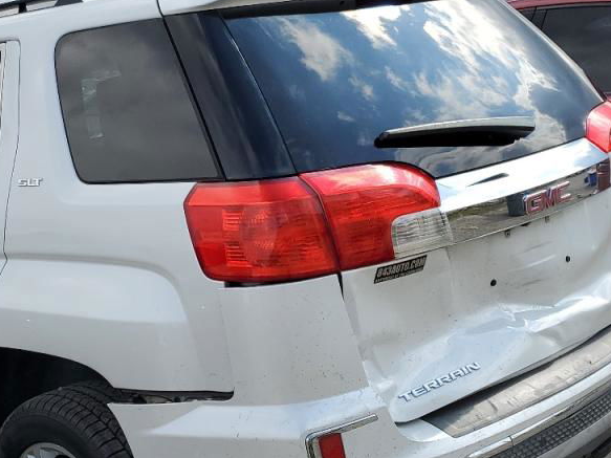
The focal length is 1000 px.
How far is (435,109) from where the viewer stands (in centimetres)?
266

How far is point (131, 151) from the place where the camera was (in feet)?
8.30

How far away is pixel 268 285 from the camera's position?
2.22 meters

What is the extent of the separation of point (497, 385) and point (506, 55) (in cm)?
102

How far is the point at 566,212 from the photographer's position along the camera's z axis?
2.85m

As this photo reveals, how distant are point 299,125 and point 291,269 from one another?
1.20 feet

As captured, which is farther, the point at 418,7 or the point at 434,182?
the point at 418,7

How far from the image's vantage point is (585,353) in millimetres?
2859

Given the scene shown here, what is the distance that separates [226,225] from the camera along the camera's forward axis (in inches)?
88.9

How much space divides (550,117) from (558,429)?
896 mm

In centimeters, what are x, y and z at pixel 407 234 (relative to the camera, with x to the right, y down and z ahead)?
(23, 1, 235)

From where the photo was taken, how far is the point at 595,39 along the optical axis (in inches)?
212

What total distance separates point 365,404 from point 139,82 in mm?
996

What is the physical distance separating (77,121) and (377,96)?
2.67 feet

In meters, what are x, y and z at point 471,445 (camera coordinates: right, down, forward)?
(0.38, 0.51, 2.39)

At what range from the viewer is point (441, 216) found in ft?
7.94

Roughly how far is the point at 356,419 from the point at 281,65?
2.85ft

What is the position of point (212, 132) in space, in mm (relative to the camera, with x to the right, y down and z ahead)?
(-220, -227, 2363)

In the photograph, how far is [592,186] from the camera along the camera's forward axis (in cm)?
294

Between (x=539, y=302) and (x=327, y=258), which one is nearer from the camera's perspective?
(x=327, y=258)
